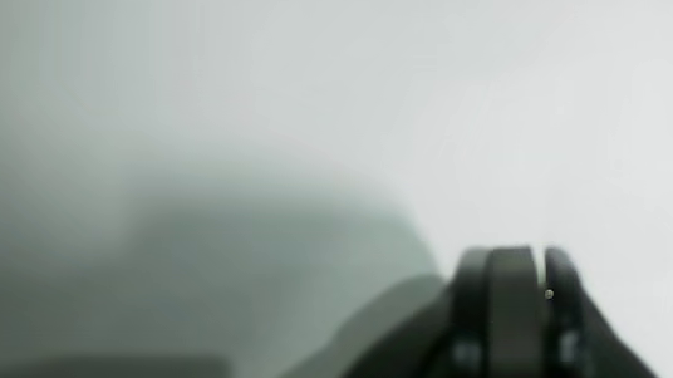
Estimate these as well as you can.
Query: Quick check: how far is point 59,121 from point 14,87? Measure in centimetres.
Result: approximately 1.0 cm
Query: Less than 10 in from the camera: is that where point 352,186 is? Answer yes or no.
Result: yes
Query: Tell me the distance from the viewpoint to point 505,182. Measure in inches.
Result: approximately 5.2 in
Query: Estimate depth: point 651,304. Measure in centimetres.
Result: approximately 12.5 cm
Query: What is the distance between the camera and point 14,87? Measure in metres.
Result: approximately 0.152 m
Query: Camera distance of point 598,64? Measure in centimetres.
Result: approximately 13.1 cm
